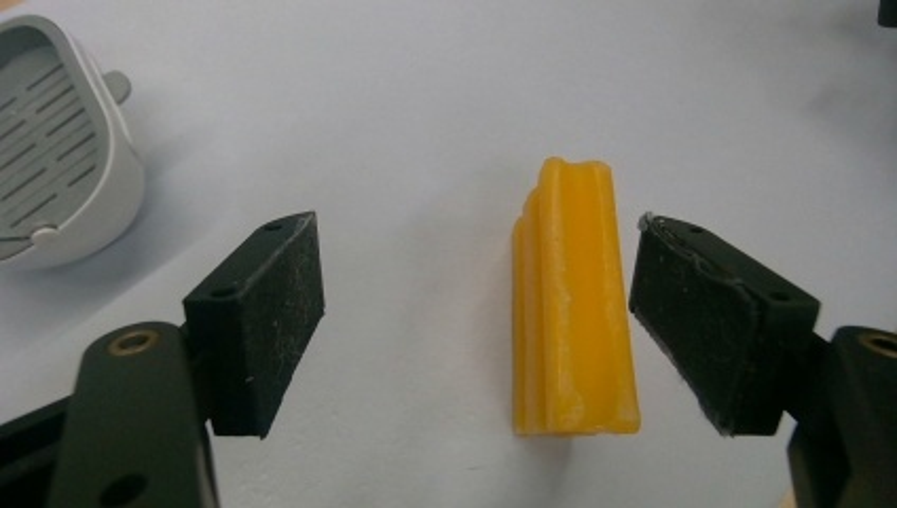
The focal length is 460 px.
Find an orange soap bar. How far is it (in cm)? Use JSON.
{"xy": [574, 375], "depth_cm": 15.6}
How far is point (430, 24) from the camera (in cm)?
30.6
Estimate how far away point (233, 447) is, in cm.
20.2
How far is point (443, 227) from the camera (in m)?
0.250
